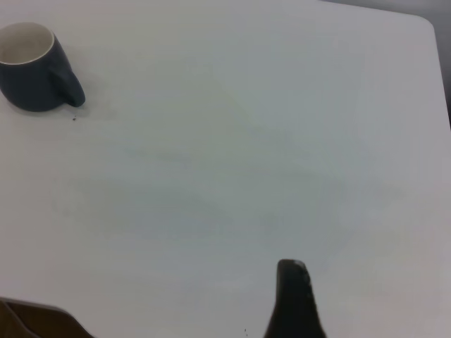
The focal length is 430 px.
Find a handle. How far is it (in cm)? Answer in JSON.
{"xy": [66, 84], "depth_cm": 54.9}
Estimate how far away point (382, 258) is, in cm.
50.0
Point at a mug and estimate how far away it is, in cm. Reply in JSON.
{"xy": [38, 80], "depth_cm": 53.2}
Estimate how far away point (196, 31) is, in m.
0.682
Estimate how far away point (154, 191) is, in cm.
52.9
